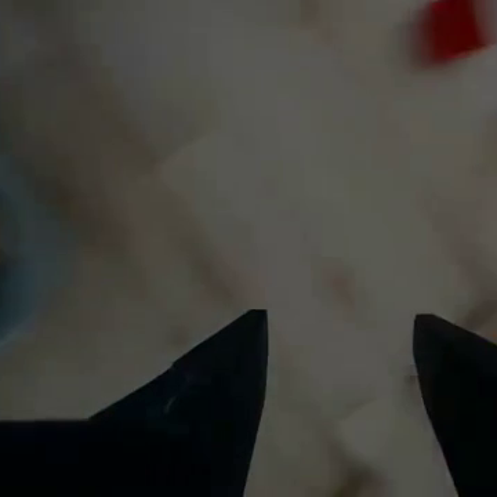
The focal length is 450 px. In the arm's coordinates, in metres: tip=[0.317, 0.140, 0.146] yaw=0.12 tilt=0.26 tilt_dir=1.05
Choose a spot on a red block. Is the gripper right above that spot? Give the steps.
Red block: pixel (454, 39)
Going straight down, the gripper lands at: (279, 243)
Error right in the picture ≈ 0.094 m
Error up in the picture ≈ 0.114 m
Picture right, in the arm's axes = (cos(yaw), sin(yaw)) = (cos(0.12), sin(0.12)) = (0.993, 0.120)
Picture up, in the arm's axes = (-sin(yaw), cos(yaw)) = (-0.120, 0.993)
Move = error right · picture right + error up · picture up = 0.094 · (0.993, 0.120) + 0.114 · (-0.120, 0.993) = (0.080, 0.124) m
Goal = tip + move = (0.317, 0.140) + (0.080, 0.124) = (0.397, 0.264) m
Length of the move = √(0.080² + 0.124²) = 0.148 m
Lined up (within 0.02 m)? 0.148 ≥ 0.02, so no
